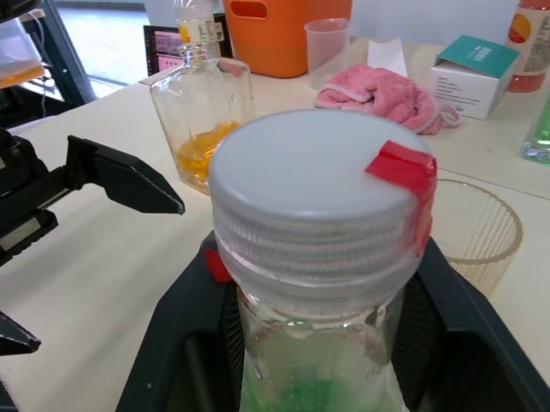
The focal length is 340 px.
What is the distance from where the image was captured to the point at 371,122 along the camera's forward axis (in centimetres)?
6.8

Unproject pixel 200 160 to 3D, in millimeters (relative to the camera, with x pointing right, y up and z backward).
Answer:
(-74, 43, -332)

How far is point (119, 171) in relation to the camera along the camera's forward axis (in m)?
0.17

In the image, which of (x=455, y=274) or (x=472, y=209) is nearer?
(x=455, y=274)

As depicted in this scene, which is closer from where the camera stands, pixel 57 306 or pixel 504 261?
pixel 504 261

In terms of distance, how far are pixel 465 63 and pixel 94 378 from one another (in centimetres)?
50.3

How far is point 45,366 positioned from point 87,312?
42 millimetres

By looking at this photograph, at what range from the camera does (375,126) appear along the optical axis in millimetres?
66

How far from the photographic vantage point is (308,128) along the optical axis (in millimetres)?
68

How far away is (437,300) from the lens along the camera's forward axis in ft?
0.19

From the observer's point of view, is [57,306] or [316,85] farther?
[316,85]

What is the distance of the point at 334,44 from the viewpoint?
0.50 meters

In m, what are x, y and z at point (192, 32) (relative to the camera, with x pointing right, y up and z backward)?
(-0.134, 0.274, -0.535)

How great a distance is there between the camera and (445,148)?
387mm

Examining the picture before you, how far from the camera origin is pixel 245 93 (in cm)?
33.3

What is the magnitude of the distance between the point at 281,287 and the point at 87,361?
0.24m

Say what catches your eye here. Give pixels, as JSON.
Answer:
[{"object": "cap", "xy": [319, 199]}, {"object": "square bottle", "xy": [202, 124]}]

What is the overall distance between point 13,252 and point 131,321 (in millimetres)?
105
